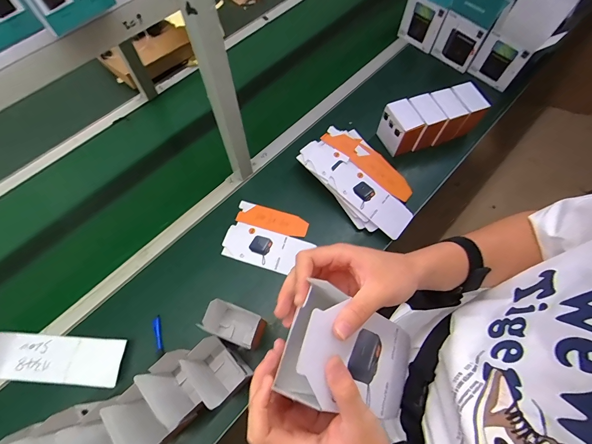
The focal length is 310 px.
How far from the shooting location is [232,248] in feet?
2.54

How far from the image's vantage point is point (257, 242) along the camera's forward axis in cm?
77.5

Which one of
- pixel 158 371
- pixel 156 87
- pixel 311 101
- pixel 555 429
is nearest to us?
pixel 555 429

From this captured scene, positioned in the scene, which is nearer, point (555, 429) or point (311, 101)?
point (555, 429)

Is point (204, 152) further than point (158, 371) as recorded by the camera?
Yes

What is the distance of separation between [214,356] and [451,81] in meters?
1.11

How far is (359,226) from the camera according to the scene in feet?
2.60

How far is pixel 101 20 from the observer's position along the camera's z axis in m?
0.39

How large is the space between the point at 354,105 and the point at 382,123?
61.2 centimetres

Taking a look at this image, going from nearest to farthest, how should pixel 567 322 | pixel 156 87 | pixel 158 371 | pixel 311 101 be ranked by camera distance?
pixel 567 322 → pixel 158 371 → pixel 156 87 → pixel 311 101

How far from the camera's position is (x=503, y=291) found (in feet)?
1.22

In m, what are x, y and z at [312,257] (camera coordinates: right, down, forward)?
(0.016, 0.035, 0.300)

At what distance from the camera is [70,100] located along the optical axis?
3.404ft

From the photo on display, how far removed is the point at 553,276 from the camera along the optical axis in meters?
0.31

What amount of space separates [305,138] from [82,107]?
31.46 inches

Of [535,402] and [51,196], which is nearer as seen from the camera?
[535,402]

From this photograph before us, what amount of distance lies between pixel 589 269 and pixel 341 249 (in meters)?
0.21

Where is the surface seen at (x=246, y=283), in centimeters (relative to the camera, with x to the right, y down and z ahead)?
(-12.2, 15.3, 77.3)

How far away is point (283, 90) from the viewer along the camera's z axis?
6.385 feet

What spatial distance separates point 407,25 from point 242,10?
0.59 meters

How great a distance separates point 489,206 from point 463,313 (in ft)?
4.81

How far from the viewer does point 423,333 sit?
431mm

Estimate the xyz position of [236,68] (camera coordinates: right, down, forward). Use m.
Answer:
(-0.355, -0.916, 1.868)
